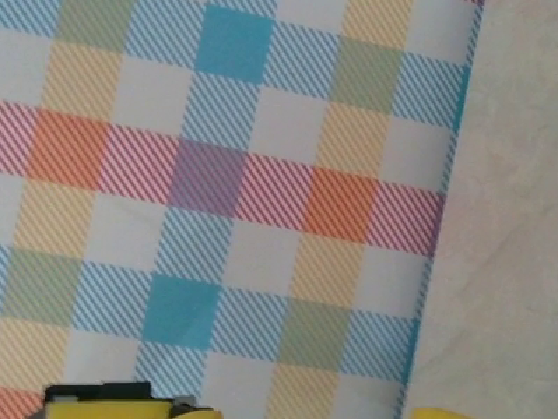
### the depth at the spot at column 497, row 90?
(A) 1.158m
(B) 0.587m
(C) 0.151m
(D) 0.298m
B

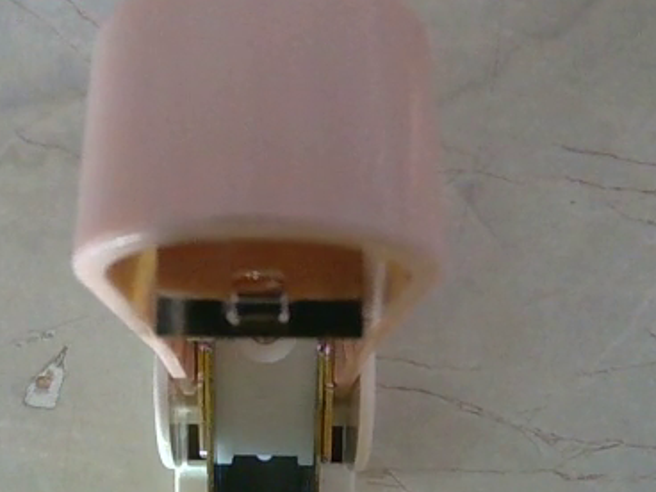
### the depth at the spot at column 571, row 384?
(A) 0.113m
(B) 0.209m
A

